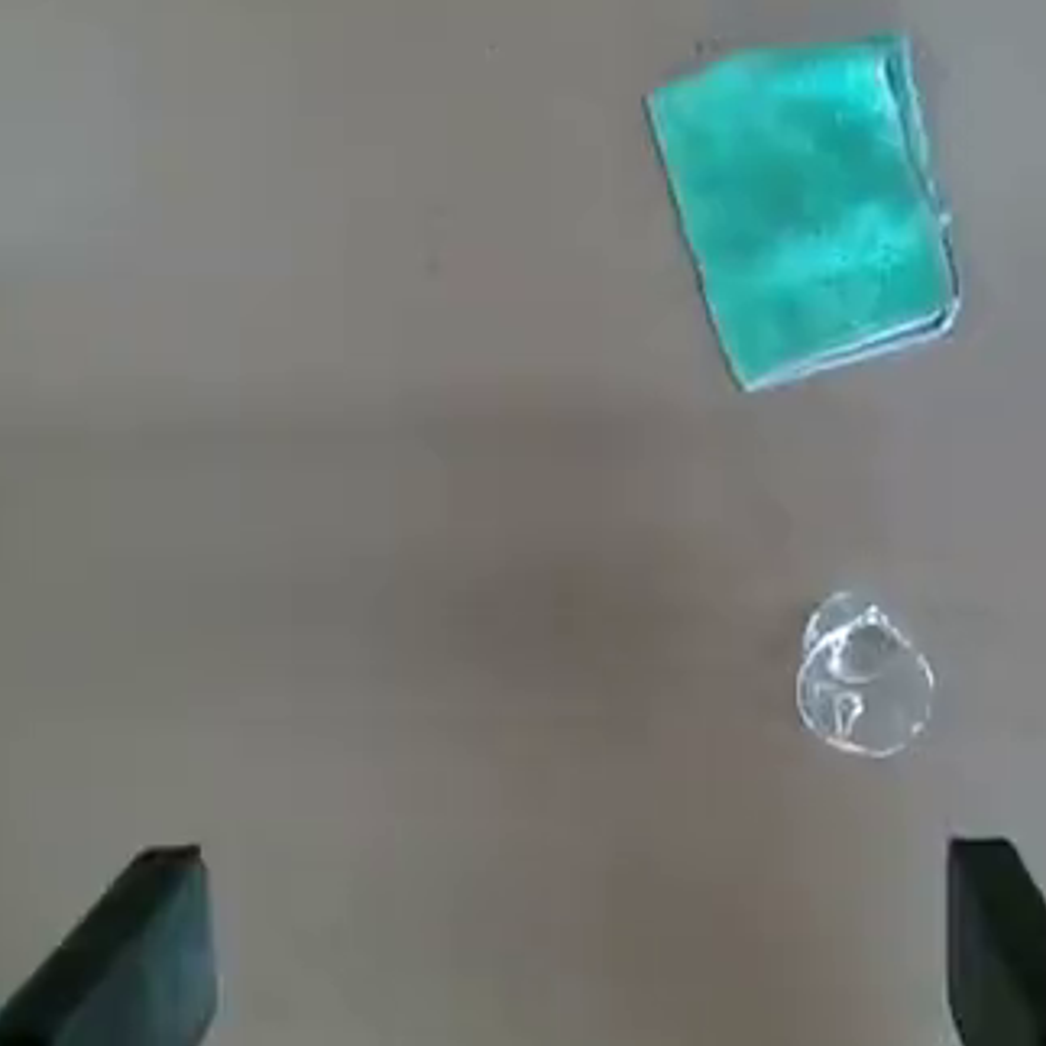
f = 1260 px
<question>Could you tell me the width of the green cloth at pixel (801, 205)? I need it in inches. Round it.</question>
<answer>5 inches</answer>
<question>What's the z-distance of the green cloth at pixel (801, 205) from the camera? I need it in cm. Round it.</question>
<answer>57 centimeters</answer>
